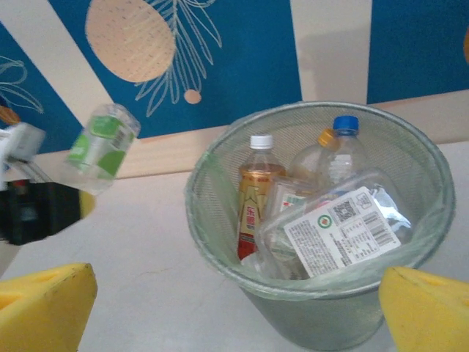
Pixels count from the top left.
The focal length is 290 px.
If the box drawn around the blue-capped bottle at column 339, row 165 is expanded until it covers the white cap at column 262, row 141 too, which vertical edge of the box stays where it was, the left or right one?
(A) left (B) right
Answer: (B)
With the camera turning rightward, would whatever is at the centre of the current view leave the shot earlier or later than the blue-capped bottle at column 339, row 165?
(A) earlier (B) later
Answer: (A)
